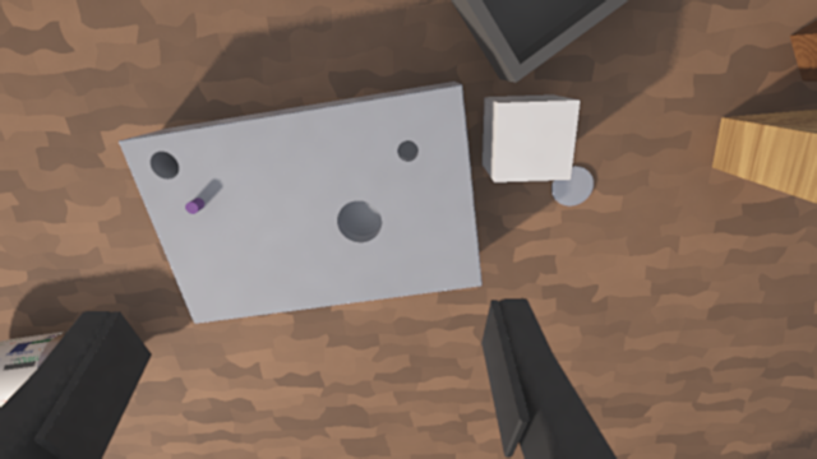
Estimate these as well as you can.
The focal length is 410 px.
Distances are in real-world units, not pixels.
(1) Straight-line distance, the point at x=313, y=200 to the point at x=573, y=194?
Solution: ~154 millimeters
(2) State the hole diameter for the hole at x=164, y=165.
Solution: ~15 millimeters
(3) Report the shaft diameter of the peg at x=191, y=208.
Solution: ~7 millimeters
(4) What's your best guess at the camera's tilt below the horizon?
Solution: ~68 degrees
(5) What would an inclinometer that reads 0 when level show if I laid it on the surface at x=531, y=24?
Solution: ~0 degrees
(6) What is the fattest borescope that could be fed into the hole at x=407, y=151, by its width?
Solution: ~11 millimeters
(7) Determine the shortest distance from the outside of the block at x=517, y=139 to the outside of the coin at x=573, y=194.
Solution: ~10 millimeters
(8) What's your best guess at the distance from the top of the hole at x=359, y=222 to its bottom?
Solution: ~10 millimeters
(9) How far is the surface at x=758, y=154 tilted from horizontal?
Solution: ~90 degrees
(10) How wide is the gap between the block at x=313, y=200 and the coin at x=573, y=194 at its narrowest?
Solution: ~51 millimeters
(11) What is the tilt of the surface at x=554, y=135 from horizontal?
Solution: ~0 degrees
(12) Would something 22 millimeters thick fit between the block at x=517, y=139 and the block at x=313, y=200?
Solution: nope
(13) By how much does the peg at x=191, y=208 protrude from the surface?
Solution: ~8 millimeters
